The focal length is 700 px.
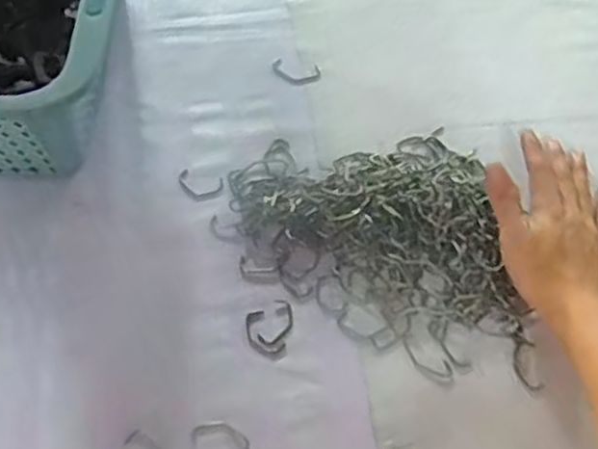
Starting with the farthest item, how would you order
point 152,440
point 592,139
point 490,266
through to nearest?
point 592,139 > point 490,266 > point 152,440

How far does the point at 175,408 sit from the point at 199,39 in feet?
1.06

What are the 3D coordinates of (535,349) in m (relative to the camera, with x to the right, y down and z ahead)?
(0.160, 0.084, 0.469)

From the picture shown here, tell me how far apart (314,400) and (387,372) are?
2.06 inches

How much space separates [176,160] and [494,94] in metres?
0.27

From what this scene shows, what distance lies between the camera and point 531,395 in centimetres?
45.7

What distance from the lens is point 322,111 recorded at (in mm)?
577

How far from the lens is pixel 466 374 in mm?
465

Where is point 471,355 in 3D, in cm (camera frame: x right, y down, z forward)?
(11.6, 8.8, 47.0)

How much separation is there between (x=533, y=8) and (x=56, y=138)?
0.43 m

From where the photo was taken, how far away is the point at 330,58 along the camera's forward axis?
0.60m

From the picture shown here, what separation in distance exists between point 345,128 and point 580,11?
25.6 cm

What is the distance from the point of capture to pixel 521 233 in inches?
18.20

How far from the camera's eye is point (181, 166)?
54.9 cm

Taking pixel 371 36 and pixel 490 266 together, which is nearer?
pixel 490 266

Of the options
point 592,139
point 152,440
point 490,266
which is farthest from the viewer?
point 592,139

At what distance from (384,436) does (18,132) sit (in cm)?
31.2

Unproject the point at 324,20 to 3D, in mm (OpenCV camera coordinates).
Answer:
(22, -180, 622)

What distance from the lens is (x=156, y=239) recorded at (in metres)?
0.52

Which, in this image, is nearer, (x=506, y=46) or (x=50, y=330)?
(x=50, y=330)

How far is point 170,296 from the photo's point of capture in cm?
49.6

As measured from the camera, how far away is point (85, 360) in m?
0.47

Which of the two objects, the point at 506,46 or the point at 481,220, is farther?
the point at 506,46
